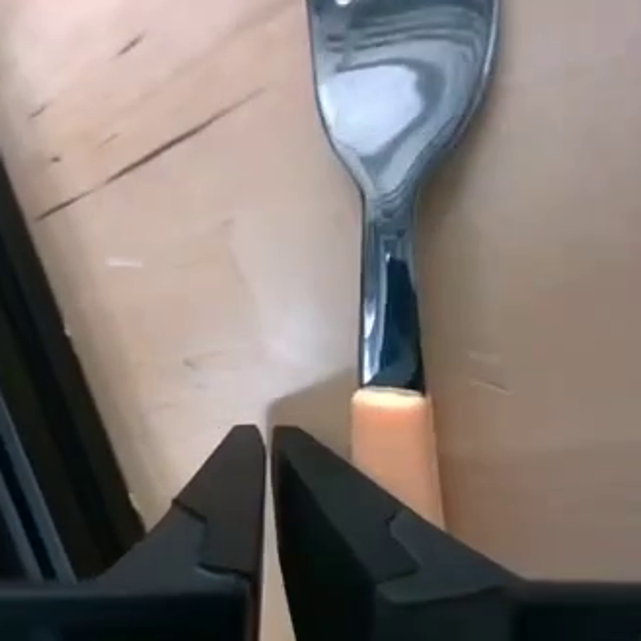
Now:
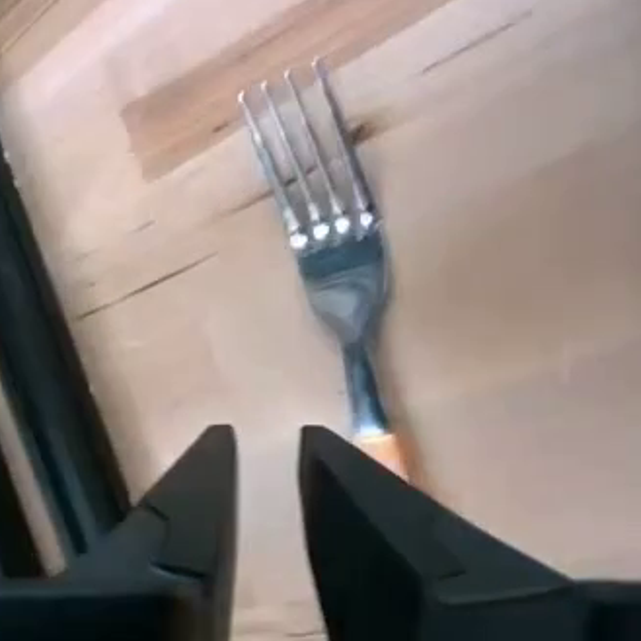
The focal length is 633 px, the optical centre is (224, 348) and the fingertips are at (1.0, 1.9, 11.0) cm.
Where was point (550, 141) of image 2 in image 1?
out of view
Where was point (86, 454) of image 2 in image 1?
[47, 439]
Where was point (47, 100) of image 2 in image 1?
out of view
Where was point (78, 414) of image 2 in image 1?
[38, 376]
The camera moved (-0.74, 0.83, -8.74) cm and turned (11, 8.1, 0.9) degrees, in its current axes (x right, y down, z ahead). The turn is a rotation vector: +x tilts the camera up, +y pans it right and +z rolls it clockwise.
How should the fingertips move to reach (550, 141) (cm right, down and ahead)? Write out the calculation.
Match in image 1: out of view, so can't triangulate
Depth ≈ 14.1 cm
Right of the camera = (x - centre x) × depth / focal length = (550 - 224) × 14.1 / 633 = 7.3 cm
Down from the camera = (y - centre y) × depth / focal length = (141 - 348) × 14.1 / 633 = -4.6 cm
Offset = (right, down, depth) - fingertips = (7.3, -4.6, 14.1) - (1.0, 1.9, 11.0) = (6.3, -6.5, 3.1) cm
Between the fingers? no
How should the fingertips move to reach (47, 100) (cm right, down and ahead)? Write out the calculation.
Match in image 1: out of view, so can't triangulate
Depth ≈ 21.0 cm
Right of the camera = (x - centre x) × depth / focal length = (47 - 224) × 21.0 / 633 = -5.9 cm
Down from the camera = (y - centre y) × depth / focal length = (100 - 348) × 21.0 / 633 = -8.2 cm
Offset = (right, down, depth) - fingertips = (-5.9, -8.2, 21.0) - (1.0, 1.9, 11.0) = (-6.9, -10.1, 10.0) cm
Between the fingers? no
